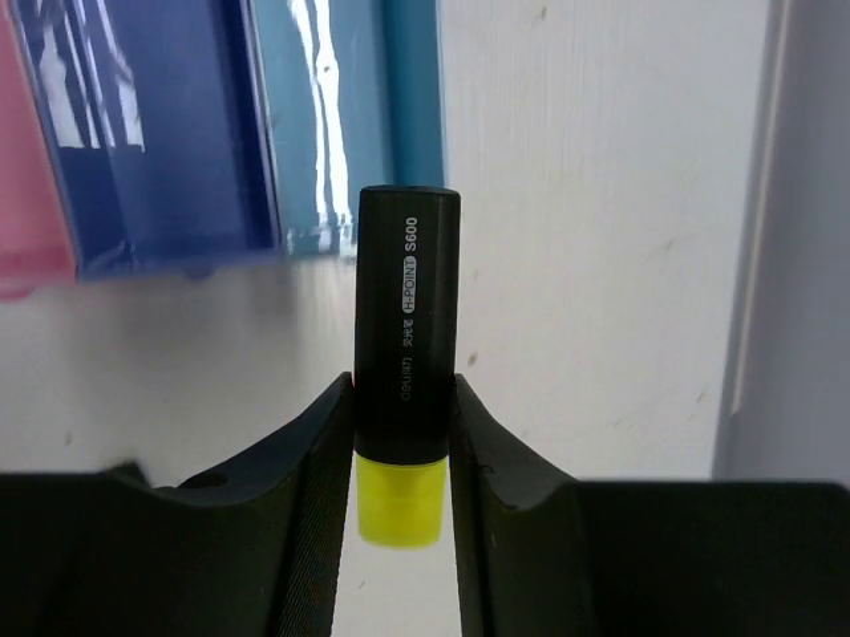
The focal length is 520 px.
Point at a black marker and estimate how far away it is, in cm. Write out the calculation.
Position in the image: (408, 244)
Endpoints: (355, 365), (453, 369)
Size in the image = √((453 - 355)² + (369 - 365)²) = 98 px
True size ≈ 2.5 cm
Depth = focal length × true size / size in the image = 520 × 2.5 / 98 = 13.3 cm
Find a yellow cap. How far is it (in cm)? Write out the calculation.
Position in the image: (400, 496)
Endpoints: (359, 501), (442, 504)
Size in the image = √((442 - 359)² + (504 - 501)²) = 83 px
True size ≈ 2.3 cm
Depth = focal length × true size / size in the image = 520 × 2.3 / 83 = 14.4 cm
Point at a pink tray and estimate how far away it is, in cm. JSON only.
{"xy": [36, 258], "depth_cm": 24.2}
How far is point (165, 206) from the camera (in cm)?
25.6
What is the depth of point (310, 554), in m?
0.08
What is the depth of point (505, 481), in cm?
7.6
